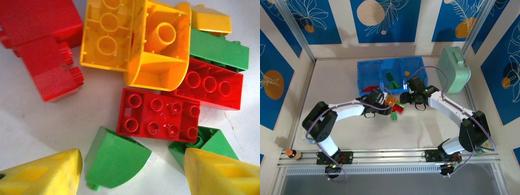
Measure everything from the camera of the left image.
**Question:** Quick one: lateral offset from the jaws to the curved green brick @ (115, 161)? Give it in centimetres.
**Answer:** left: 1.0

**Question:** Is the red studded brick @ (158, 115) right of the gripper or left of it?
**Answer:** right

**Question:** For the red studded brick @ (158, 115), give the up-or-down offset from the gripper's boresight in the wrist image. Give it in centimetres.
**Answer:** up: 1.0

